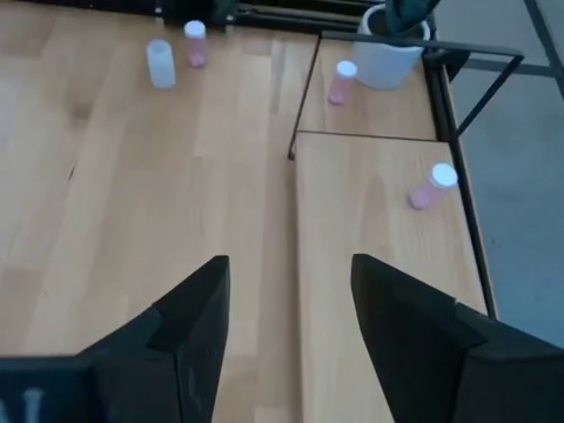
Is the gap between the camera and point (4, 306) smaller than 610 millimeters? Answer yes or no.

yes

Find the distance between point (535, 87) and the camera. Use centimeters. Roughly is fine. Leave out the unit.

191

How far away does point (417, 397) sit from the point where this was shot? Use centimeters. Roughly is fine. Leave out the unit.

8

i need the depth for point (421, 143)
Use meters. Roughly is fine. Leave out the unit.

0.49

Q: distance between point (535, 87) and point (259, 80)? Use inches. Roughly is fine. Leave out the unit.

75

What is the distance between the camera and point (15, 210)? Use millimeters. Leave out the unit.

423

